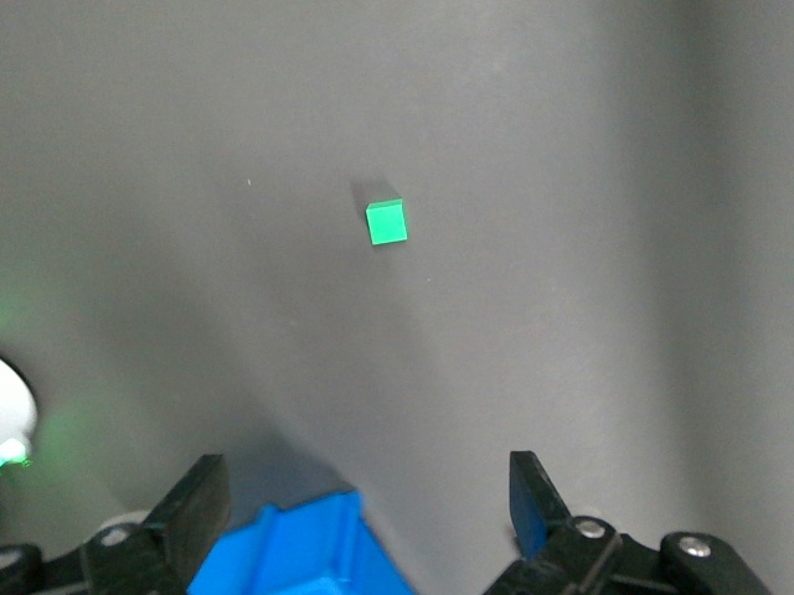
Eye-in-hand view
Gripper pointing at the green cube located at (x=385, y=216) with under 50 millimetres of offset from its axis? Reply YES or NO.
NO
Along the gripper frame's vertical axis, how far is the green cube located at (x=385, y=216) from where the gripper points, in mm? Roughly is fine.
up by 119 millimetres
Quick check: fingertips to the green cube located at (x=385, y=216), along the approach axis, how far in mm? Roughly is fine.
about 315 millimetres
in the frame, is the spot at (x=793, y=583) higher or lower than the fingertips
lower
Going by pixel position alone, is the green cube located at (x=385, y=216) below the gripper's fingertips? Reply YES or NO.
NO
